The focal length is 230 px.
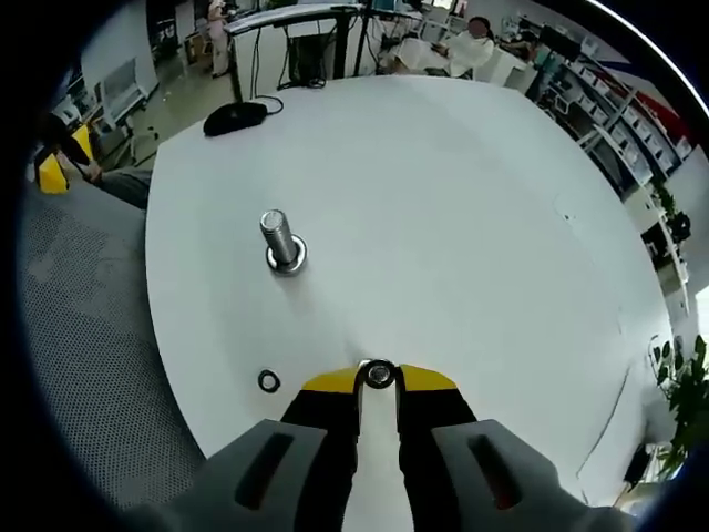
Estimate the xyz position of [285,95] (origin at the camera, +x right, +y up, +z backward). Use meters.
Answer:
(-0.159, 0.320, -0.336)

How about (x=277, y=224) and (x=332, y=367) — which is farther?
(x=332, y=367)

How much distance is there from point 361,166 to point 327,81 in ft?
0.977

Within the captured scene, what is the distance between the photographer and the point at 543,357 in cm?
19.6

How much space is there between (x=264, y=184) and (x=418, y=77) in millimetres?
506

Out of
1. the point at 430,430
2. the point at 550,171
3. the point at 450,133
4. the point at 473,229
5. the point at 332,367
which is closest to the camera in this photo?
the point at 430,430

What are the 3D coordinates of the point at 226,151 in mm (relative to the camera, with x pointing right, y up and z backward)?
(-204, 162, -260)

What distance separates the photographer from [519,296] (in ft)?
0.730

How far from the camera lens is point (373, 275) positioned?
0.211 meters

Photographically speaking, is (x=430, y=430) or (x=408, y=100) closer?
(x=430, y=430)

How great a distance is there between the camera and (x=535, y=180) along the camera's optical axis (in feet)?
1.067

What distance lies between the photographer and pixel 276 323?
0.183 meters

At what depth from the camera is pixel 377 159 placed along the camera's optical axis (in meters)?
0.277

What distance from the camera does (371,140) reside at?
0.293 meters

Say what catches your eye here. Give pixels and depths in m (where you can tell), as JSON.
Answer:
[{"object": "larger threaded bolt", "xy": [283, 242], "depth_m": 0.161}, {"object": "black mouse", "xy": [233, 115], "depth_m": 0.263}, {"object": "small metal washer", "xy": [379, 375], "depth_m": 0.122}, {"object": "loose washer", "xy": [269, 380], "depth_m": 0.162}, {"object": "grey mesh chair", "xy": [78, 331]}]

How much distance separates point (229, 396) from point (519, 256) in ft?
1.112

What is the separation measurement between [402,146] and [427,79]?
364mm

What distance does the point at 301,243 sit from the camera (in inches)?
7.79
